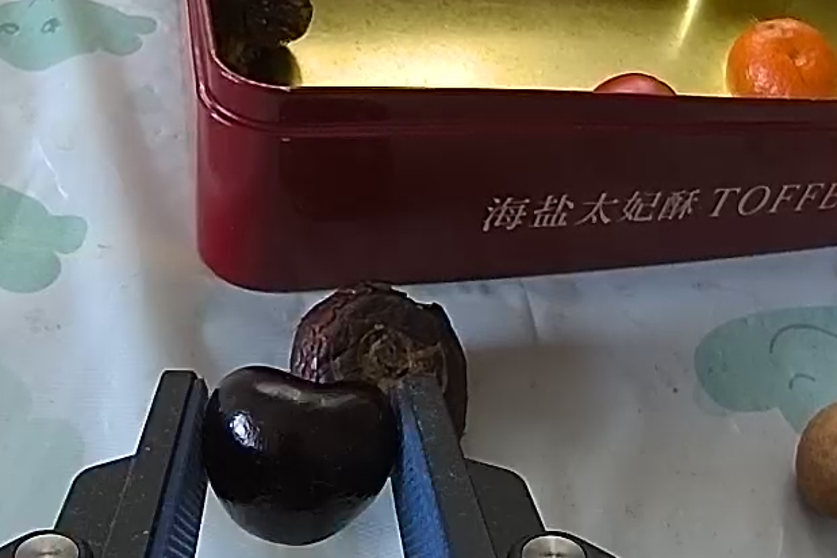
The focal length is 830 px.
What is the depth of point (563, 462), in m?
0.151
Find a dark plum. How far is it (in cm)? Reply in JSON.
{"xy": [295, 451], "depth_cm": 10.7}
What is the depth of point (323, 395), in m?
0.113
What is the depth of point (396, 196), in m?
0.166
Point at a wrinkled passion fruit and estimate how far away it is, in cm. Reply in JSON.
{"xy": [383, 343], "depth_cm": 14.1}
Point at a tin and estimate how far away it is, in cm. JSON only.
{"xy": [575, 199], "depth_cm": 17.4}
